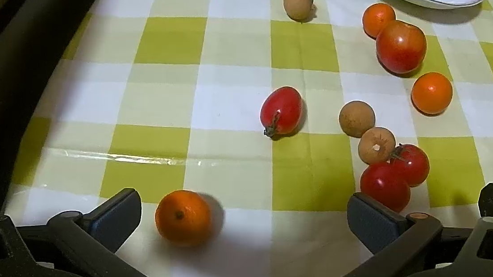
How wide is the red cherry tomato at pixel column 280, row 113 where the fingers would close on it (centimetres)? A rough figure will do.
3 cm
Depth check: which is nearer the camera, the orange fruit at pixel column 184, row 221 or the large tomato at pixel column 402, row 41?
the orange fruit
